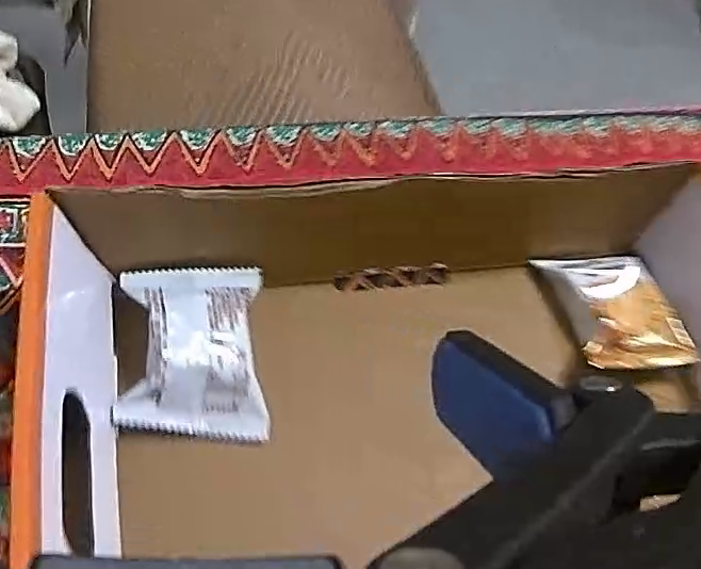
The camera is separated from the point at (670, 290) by 399mm.
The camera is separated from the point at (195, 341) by 318mm.
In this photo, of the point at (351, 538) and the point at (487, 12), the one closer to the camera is the point at (351, 538).
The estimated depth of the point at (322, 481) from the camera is 319mm.
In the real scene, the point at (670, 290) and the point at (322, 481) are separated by 209mm, point to point.
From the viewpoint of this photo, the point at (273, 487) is 313mm away.
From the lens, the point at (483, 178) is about 349mm away.
